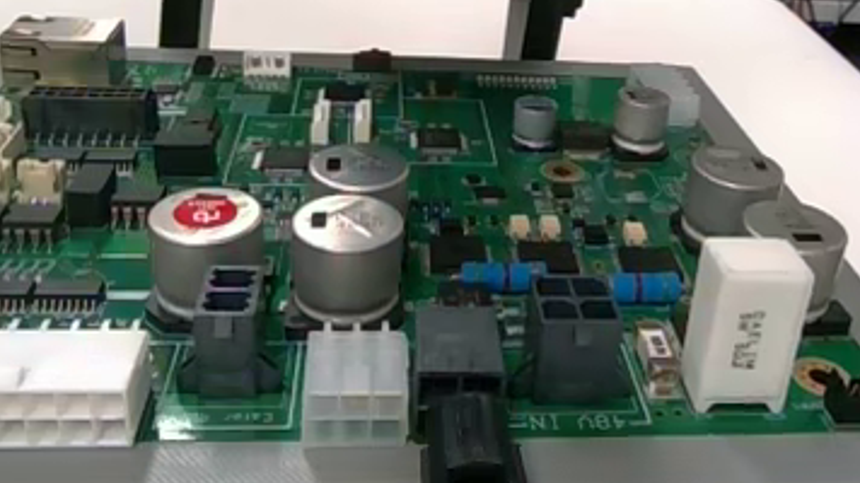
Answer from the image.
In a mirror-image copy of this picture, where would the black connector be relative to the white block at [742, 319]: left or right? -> Right
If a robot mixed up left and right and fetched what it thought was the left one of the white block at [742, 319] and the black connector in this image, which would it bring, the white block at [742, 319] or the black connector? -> The white block
